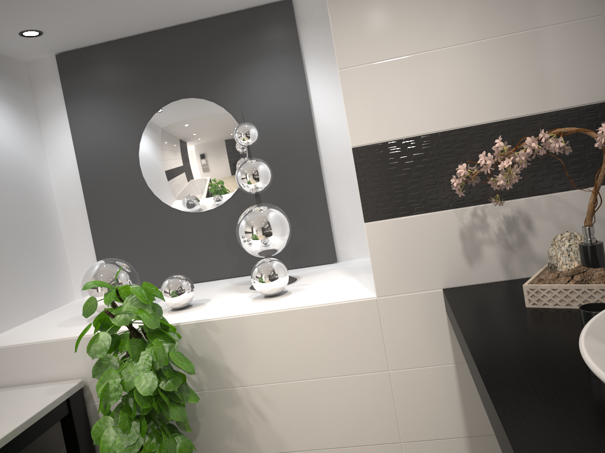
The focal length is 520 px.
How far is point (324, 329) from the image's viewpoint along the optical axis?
6.46ft

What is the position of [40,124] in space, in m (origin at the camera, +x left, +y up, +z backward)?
(1.50, 0.49, -3.00)

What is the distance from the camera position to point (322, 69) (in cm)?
272

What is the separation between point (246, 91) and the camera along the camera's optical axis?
9.08ft

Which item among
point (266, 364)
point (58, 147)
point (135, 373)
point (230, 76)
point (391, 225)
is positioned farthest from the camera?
point (58, 147)

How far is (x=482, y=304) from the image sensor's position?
1.62m

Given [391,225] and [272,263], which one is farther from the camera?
[272,263]

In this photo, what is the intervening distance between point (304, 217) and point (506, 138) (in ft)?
4.03

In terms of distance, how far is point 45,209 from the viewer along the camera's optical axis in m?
2.93

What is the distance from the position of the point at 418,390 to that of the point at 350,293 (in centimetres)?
43

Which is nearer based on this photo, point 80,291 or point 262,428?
point 262,428

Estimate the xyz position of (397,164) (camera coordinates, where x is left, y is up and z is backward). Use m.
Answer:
(-0.34, 0.16, -1.87)

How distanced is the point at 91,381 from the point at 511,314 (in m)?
1.65

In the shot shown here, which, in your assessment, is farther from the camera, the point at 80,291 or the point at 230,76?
the point at 80,291

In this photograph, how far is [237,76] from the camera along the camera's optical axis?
2767mm

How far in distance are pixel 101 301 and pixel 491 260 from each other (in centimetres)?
166

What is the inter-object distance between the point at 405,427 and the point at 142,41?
230 cm

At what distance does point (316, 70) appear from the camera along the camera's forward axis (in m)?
2.72

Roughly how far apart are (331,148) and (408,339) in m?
1.17

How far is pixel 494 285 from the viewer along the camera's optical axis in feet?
5.95

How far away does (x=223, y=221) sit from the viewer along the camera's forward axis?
285cm

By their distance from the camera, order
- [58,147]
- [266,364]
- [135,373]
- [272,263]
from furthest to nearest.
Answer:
[58,147]
[272,263]
[266,364]
[135,373]

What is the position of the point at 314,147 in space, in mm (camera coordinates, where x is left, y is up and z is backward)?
(-60, 322, -2736)
